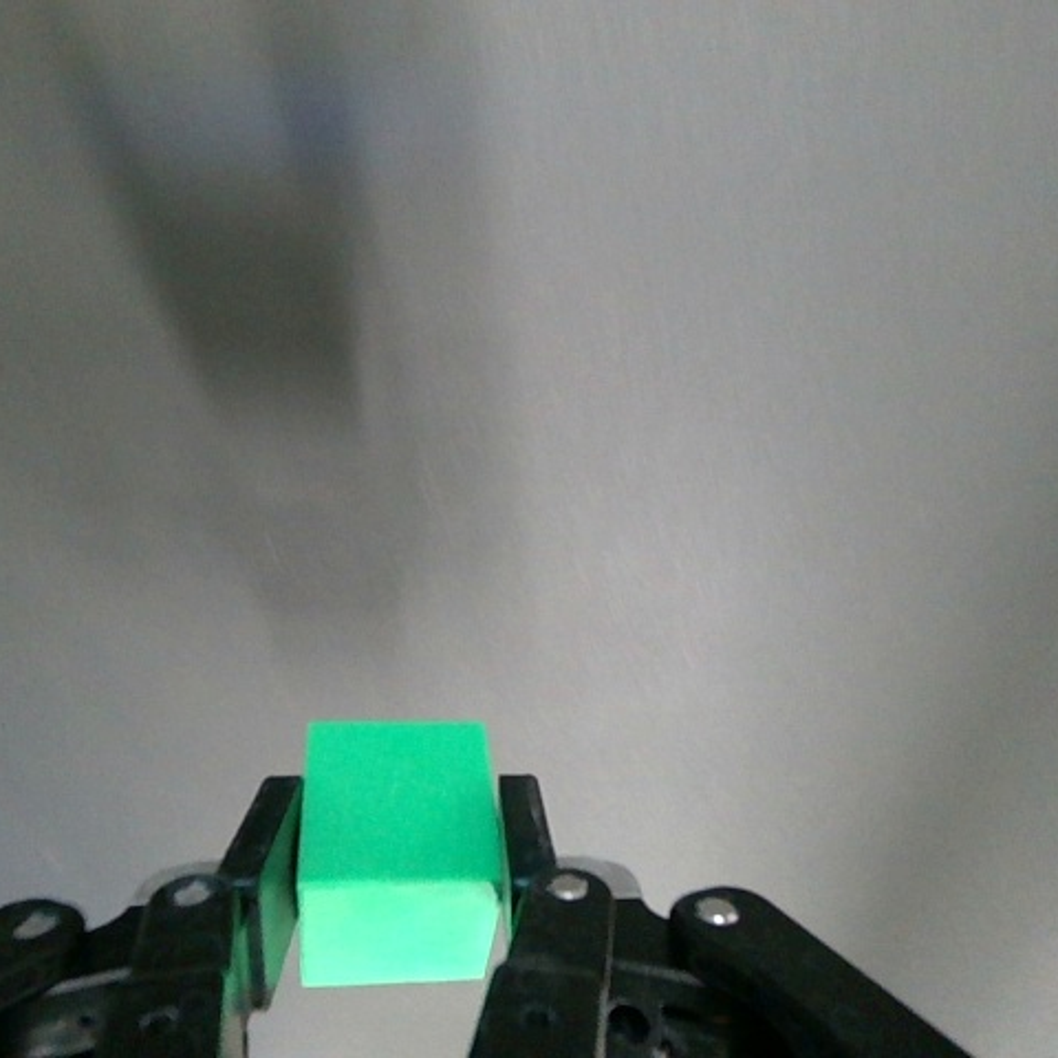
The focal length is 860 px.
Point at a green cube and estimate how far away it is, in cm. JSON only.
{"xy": [397, 847], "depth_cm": 13.8}
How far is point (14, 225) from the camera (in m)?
0.185
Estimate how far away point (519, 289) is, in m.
0.198
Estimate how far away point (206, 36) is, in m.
0.165
